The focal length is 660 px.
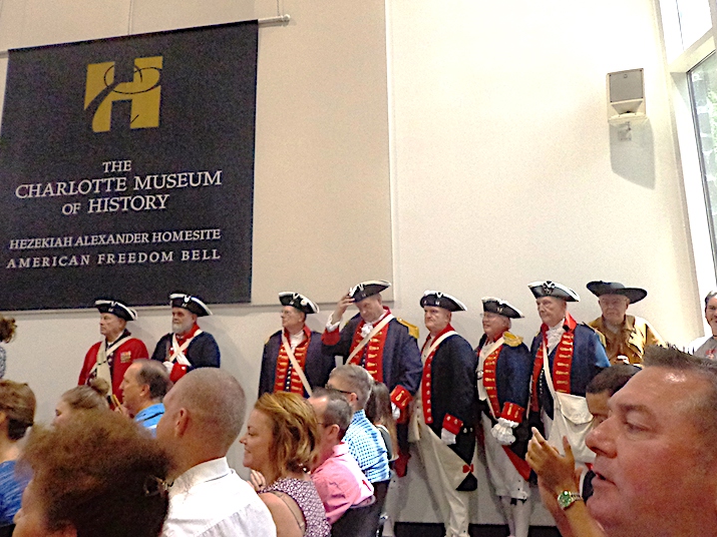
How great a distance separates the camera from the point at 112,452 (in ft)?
3.55

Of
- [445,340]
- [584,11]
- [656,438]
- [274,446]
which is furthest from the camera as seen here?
[584,11]

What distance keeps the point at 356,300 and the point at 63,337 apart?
302 centimetres

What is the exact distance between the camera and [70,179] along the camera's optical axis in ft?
21.8

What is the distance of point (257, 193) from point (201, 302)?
1.18 meters

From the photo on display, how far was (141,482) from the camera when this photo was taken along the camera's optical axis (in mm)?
1091

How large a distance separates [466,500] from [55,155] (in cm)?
520

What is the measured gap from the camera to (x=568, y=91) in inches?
236

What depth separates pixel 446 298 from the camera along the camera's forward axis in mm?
5209

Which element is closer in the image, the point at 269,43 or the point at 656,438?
the point at 656,438

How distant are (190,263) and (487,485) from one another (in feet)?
10.9

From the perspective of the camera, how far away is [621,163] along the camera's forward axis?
5776 millimetres

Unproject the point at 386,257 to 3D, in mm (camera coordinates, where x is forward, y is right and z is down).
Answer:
(5890, 252, -95)

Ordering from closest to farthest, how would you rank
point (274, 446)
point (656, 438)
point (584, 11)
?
point (656, 438) → point (274, 446) → point (584, 11)

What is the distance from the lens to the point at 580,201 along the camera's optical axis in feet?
19.0

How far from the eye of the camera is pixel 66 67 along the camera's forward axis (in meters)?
6.94

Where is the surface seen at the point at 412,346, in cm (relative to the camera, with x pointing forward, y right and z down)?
(507, 42, 60)

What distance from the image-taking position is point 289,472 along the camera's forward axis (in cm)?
215

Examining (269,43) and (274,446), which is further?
(269,43)

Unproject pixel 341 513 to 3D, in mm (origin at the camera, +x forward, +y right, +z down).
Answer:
(2352, -61, 879)

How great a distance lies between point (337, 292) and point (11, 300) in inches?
129

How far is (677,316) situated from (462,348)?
6.31ft

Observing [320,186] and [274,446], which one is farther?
[320,186]
